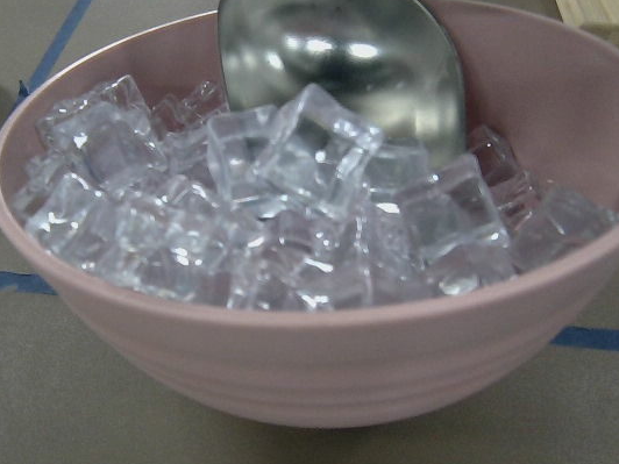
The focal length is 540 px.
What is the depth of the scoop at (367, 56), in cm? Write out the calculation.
Physical size ~ 9.6 cm
Opposite edges: (218, 14), (462, 83)
Size in the image = sqrt((462 - 218)**2 + (83 - 14)**2) = 254 px
Distance from the camera = focal length * physical size / size in the image = 540 * 9.6 / 254 = 20.4 cm
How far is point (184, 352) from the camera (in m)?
0.116
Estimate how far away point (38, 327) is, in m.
0.238
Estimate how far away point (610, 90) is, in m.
0.181
